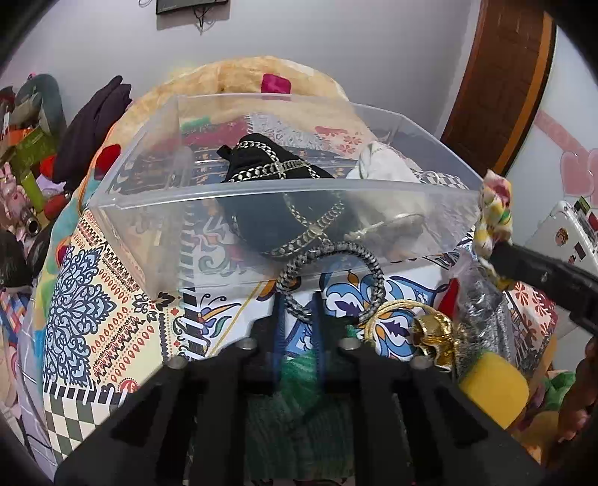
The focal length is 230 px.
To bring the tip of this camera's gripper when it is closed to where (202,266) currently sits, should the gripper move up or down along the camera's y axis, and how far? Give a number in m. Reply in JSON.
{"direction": "up", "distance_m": 0.022}

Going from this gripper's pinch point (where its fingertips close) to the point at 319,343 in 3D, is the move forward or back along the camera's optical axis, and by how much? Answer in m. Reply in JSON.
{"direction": "back", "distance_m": 0.049}

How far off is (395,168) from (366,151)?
0.03 m

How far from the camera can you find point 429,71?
49.01 inches

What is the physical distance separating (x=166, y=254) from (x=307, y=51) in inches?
58.89

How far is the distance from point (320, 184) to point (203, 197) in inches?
1.74

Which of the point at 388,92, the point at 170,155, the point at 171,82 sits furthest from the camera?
the point at 388,92

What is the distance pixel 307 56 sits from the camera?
1.07m

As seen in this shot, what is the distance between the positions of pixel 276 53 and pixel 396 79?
3.010 feet

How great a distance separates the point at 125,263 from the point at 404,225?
0.15 m

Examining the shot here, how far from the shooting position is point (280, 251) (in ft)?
0.38

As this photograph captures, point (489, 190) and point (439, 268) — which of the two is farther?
point (439, 268)

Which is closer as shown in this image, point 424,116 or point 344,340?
point 344,340

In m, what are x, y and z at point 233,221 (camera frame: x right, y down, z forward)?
(-0.026, -0.008, 0.090)

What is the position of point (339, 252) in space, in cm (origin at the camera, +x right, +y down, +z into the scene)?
(2.2, 0.6, 12.7)

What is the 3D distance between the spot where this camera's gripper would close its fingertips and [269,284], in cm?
2.2

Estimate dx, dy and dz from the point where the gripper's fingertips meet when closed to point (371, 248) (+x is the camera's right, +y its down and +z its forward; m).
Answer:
(0.045, -0.030, 0.007)

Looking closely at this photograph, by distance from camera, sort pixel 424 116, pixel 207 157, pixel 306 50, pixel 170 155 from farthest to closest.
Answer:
pixel 424 116 > pixel 306 50 > pixel 207 157 > pixel 170 155

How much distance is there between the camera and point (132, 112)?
1.411ft

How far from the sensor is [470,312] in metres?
0.09

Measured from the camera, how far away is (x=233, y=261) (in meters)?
0.11

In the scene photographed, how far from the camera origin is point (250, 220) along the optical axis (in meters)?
0.09

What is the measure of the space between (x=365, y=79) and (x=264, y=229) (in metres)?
1.69

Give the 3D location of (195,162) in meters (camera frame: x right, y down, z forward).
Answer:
(-0.107, -0.082, 0.210)

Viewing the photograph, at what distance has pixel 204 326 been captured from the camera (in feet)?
0.37

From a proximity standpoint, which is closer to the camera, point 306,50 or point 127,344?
point 127,344

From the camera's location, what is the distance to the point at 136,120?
1.392 ft
